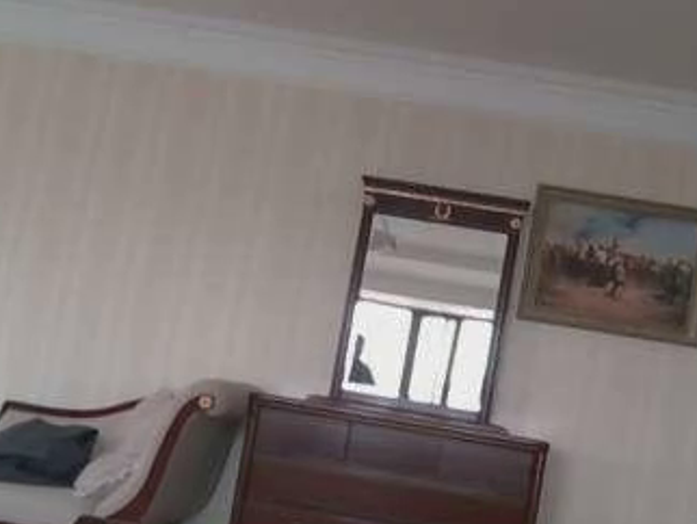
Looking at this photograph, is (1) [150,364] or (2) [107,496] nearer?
(2) [107,496]

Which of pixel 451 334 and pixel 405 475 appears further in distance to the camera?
pixel 451 334

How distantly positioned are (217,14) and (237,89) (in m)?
0.327

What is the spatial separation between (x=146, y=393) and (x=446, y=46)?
6.608ft

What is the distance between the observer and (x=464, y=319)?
12.112ft

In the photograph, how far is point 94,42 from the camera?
4184mm

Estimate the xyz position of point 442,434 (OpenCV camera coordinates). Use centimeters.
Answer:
(35.8, 65.5, 318.7)

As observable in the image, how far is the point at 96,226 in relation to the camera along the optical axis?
13.235 ft

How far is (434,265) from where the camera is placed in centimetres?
374.6

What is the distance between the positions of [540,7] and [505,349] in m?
1.404

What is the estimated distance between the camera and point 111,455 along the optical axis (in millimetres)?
3361

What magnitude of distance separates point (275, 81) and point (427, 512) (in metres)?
2.061

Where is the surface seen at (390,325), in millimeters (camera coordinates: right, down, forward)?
(188, 282, 3729)

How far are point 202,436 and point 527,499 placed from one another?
124.1 centimetres

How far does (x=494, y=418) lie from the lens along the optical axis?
3635mm

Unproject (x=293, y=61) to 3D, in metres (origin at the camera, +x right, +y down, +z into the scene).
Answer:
(-0.237, -0.898, 4.040)

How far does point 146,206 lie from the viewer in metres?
4.018

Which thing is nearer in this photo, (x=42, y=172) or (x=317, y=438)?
(x=317, y=438)

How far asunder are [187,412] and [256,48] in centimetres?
181.0

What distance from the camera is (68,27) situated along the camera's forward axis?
13.821ft

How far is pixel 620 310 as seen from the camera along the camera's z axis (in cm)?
363.3
